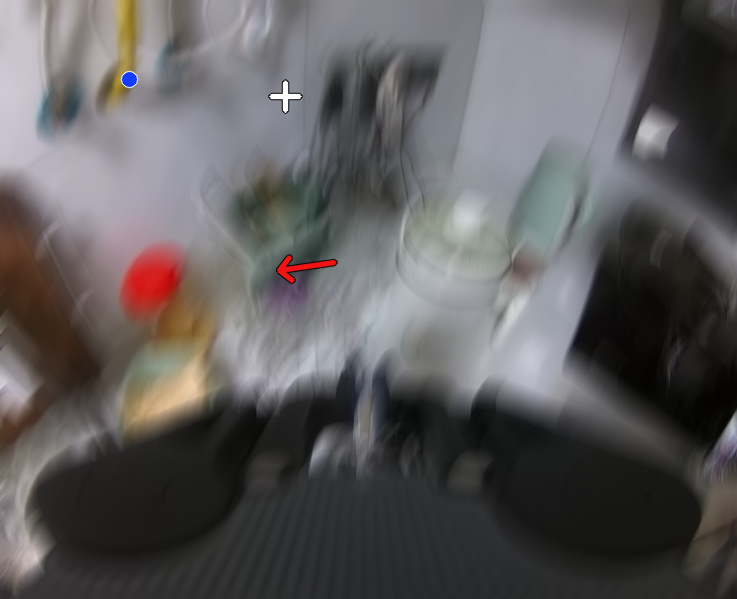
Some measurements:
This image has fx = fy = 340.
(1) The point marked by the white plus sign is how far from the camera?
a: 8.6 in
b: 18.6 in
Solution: b
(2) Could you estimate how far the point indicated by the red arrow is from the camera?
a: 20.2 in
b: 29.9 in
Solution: a
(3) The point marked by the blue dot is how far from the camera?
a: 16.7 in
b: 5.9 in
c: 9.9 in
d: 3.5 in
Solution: c
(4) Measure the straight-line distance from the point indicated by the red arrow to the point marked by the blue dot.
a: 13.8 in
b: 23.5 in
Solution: a
